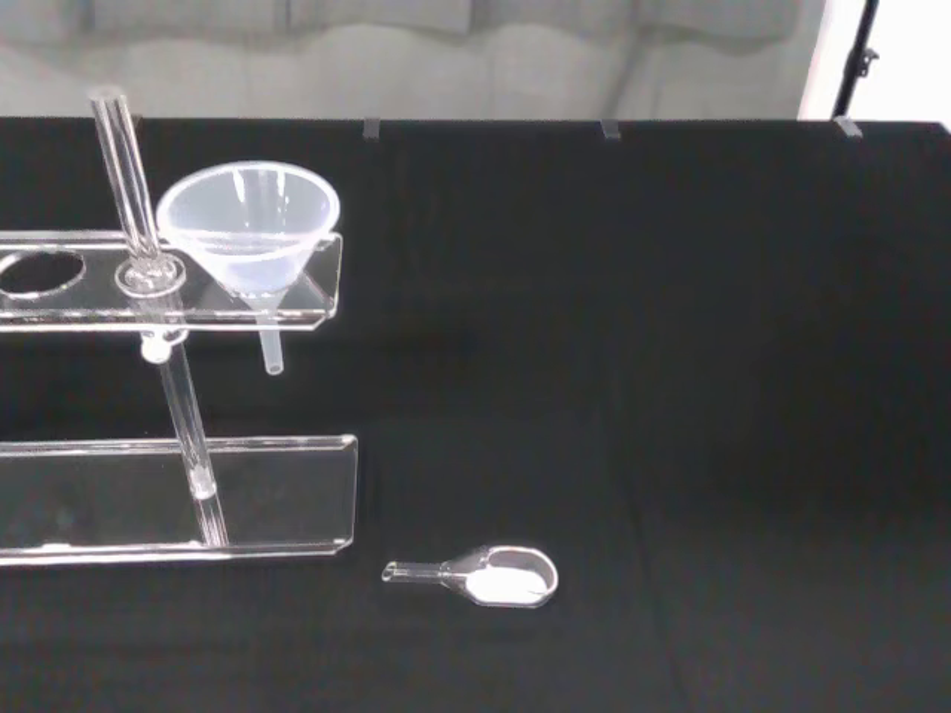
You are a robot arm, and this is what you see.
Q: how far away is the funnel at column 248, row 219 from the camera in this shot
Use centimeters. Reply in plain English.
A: The range from the camera to the funnel at column 248, row 219 is 49.5 centimeters.
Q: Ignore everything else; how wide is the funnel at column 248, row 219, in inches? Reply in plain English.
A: The width of the funnel at column 248, row 219 is 3.1 inches.
